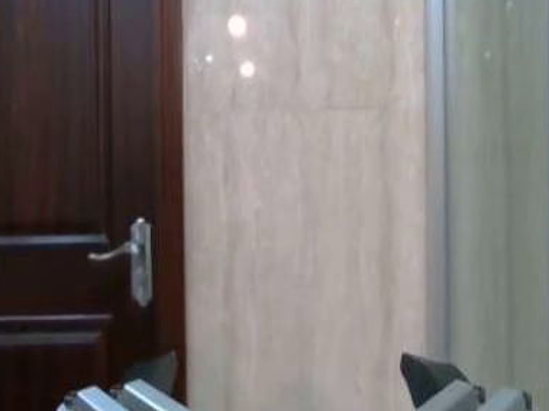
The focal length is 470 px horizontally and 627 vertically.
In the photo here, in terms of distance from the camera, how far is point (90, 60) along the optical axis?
1.06 m

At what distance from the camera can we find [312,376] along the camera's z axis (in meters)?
0.97

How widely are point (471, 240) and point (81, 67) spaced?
0.90 m

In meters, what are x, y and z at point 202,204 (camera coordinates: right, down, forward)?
(-0.152, 0.000, 0.967)

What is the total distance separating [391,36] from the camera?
0.98 m

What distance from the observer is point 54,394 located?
1047 mm

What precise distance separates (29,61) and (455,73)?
94.0cm

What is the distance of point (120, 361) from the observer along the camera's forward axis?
3.456ft

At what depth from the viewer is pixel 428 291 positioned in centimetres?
96.7

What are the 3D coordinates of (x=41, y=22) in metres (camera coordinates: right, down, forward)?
(-0.539, -0.317, 1.056)

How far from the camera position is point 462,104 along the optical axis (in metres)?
0.95

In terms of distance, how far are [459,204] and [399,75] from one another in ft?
0.78

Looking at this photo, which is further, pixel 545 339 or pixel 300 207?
pixel 300 207

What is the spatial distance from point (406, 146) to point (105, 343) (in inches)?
29.56

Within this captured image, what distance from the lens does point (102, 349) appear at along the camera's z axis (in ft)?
3.46

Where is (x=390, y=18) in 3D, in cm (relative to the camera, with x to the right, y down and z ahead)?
(24.4, -29.6, 98.5)

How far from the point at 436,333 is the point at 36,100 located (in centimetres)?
96.3

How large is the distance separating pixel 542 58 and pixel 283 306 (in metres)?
0.57

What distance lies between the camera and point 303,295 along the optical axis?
0.97m

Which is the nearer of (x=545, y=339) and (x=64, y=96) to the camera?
(x=545, y=339)
